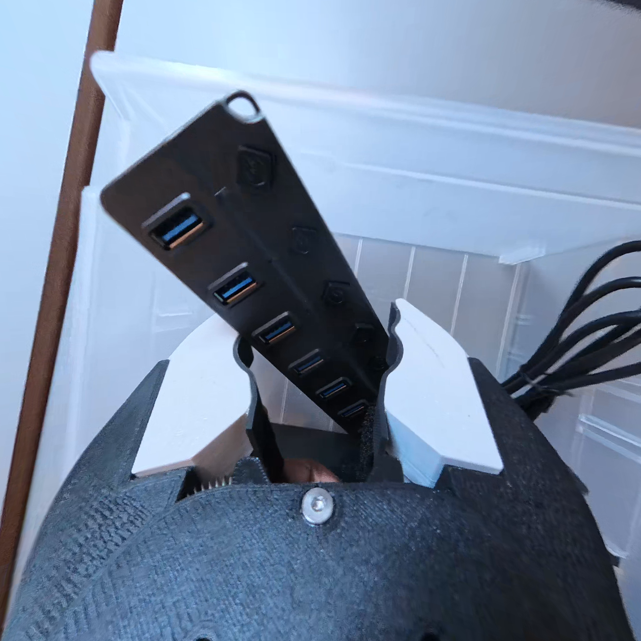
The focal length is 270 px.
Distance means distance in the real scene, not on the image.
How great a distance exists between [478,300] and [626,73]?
6.33 inches

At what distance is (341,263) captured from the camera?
0.301 feet

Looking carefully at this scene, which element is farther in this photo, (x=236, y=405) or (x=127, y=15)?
(x=127, y=15)

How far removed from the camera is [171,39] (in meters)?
0.166

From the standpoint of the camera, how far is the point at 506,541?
0.148ft

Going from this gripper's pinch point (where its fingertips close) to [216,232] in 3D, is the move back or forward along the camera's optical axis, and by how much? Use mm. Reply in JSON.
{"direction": "back", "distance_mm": 67}

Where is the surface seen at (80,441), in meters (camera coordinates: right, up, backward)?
(-0.167, -0.084, -0.187)

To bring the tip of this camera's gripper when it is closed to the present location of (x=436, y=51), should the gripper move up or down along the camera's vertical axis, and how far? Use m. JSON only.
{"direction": "up", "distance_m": 0.155}

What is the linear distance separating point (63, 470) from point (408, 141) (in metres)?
0.283

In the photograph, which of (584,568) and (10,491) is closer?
(584,568)

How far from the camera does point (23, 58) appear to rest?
6.24 inches

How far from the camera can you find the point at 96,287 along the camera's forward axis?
180 mm

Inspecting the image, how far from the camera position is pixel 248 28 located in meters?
0.165

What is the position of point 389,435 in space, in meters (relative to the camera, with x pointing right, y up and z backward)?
(0.018, -0.030, -0.071)

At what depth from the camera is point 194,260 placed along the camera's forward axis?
8.0 centimetres

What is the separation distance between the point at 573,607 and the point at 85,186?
0.265m

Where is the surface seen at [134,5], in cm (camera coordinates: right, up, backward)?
(-11.4, 19.2, -16.4)

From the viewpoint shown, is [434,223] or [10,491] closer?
[434,223]

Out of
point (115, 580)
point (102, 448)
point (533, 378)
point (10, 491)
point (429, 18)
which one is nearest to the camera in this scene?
point (115, 580)

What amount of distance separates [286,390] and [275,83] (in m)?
0.156

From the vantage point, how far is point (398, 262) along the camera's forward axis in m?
0.174

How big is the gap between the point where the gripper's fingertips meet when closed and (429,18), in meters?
0.187

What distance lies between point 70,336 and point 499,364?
28.8cm

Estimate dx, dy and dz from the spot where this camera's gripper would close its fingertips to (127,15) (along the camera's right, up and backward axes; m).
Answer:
(-0.118, 0.178, -0.021)

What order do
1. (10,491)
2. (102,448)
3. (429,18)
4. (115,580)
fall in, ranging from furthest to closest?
(10,491) → (429,18) → (102,448) → (115,580)

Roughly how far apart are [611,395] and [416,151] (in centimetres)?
13.5

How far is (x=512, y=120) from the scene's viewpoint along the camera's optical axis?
0.261 ft
